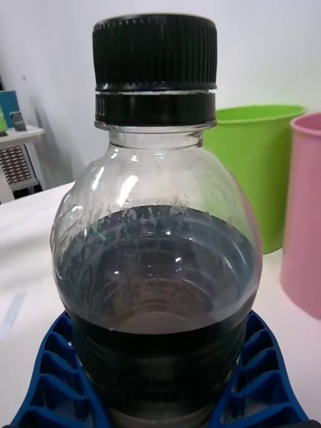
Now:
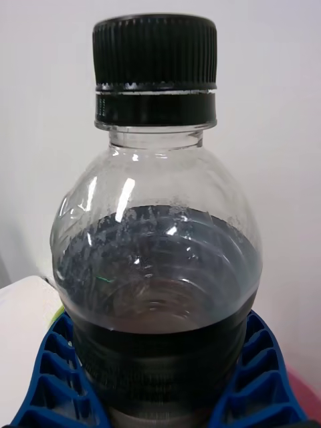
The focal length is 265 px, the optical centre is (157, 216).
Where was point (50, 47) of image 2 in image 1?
out of view
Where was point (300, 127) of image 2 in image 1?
out of view
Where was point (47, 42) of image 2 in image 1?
out of view
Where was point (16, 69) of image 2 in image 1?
out of view
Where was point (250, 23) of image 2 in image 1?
out of view
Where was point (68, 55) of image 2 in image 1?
out of view
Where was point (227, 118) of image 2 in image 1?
out of view
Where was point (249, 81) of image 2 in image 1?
out of view
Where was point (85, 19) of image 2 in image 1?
out of view
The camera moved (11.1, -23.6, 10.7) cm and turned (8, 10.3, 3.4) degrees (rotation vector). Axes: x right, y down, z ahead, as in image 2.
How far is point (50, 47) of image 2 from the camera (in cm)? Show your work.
Same point in image 1: out of view, so can't triangulate
Depth: about 41.1 cm
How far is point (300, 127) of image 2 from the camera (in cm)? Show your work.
Same point in image 1: out of view, so can't triangulate
Depth: about 20.8 cm
